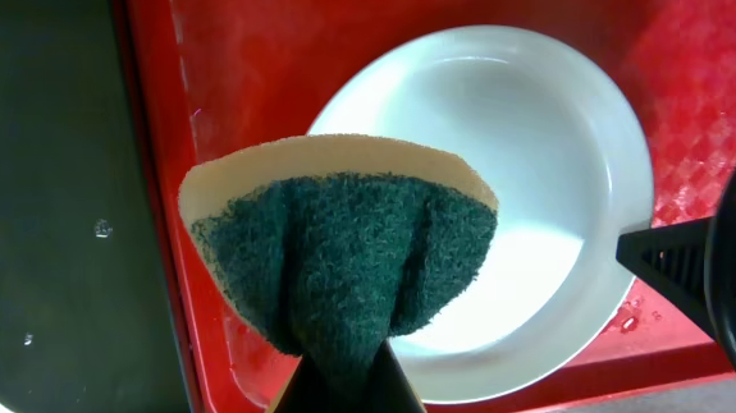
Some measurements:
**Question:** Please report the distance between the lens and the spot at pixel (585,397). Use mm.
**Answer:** It's 248 mm away.

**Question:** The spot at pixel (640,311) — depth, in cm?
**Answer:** Maybe 25.6 cm.

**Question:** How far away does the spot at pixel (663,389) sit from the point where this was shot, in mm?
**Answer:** Its depth is about 257 mm.

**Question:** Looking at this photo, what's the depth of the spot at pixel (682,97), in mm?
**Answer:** The camera is 227 mm from the spot at pixel (682,97).

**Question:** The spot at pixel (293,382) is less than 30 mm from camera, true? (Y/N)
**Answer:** N.

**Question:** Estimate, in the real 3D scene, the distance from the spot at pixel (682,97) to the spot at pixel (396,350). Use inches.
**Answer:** Looks like 8.2 in.

